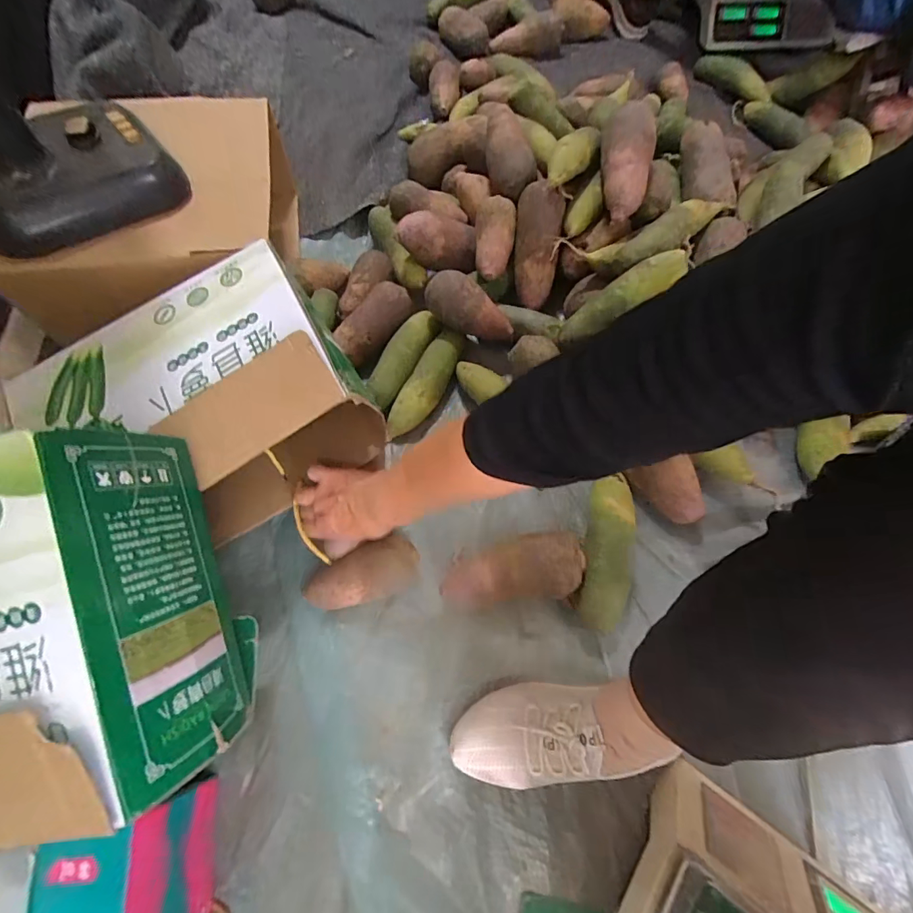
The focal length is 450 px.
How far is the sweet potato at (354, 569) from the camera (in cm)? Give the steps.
Edge pixels: (308, 602), (415, 548)
Actual size ≈ 14.4 cm
Apparent size = √((415 - 308)² + (602 - 548)²) = 120 px
Distance from the camera = focal length × actual size / apparent size = 450 × 14.4 / 120 = 54.0 cm
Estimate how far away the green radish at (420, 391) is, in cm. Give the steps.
Edge pixels: (458, 333), (391, 440)
Actual size ≈ 18.7 cm
Apparent size = √((458 - 391)² + (440 - 333)²) = 126 px
Distance from the camera = focal length × actual size / apparent size = 450 × 18.7 / 126 = 66.8 cm
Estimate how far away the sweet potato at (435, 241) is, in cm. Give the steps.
Edge pixels: (396, 234), (475, 234)
Actual size ≈ 12.9 cm
Apparent size = 475 - 396 = 79 px
Distance from the camera = focal length × actual size / apparent size = 450 × 12.9 / 79 = 73.5 cm
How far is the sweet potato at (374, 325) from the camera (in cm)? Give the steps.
Edge pixels: (406, 289), (344, 354)
Actual size ≈ 13.6 cm
Apparent size = √((406 - 344)² + (354 - 289)²) = 90 px
Distance from the camera = focal length × actual size / apparent size = 450 × 13.6 / 90 = 68.0 cm
